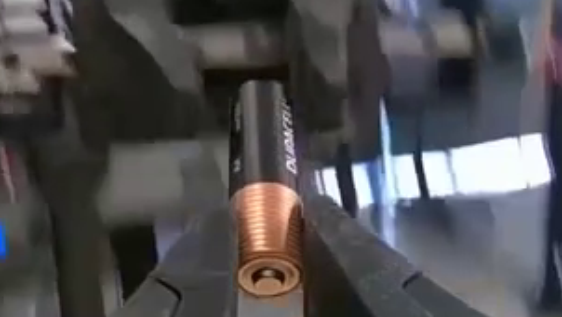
more distant of the spot at pixel column 15, row 21 / the spot at pixel column 494, row 282 = the spot at pixel column 494, row 282
the spot at pixel column 542, row 263 distance from viewpoint = 2.53 m
range the spot at pixel column 15, row 21 to the spot at pixel column 494, row 282 = 2.84 m
the spot at pixel column 233, row 8 compared to the spot at pixel column 488, row 220, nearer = the spot at pixel column 233, row 8
closer: the spot at pixel column 246, row 2 or the spot at pixel column 536, row 273 = the spot at pixel column 246, row 2
est. distance the spot at pixel column 488, row 220 to the spot at pixel column 542, row 263 = 0.90 m
